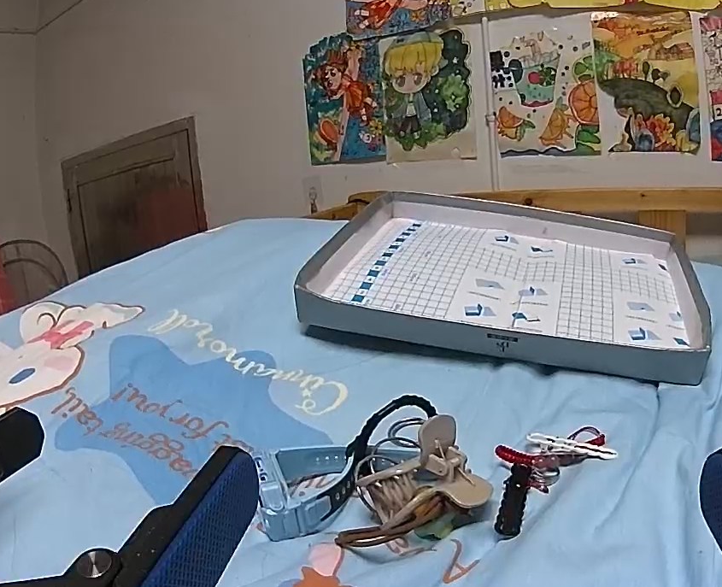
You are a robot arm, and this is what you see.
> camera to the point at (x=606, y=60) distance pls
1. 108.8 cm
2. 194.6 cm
1. 108.8 cm
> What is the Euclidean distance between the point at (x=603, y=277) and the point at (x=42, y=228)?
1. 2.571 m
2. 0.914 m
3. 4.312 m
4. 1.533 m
1. 2.571 m
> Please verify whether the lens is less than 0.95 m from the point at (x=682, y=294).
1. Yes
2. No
1. Yes
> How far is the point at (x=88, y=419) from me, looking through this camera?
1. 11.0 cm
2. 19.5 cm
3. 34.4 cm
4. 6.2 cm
3. 34.4 cm
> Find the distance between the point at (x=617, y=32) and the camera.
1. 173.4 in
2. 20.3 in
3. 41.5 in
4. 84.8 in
3. 41.5 in
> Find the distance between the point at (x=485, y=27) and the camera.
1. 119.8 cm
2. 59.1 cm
1. 119.8 cm
